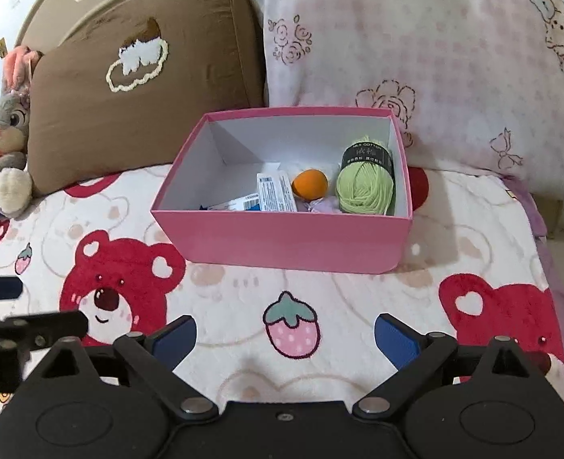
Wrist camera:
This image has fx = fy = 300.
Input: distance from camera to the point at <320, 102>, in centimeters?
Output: 44.3 cm
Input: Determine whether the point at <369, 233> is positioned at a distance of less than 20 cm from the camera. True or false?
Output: false
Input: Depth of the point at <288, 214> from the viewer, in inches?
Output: 11.6 in
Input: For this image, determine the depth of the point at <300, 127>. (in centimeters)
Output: 44.2 cm
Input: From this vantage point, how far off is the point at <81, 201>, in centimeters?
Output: 54.7 cm
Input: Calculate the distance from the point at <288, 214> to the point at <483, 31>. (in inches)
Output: 15.4 in
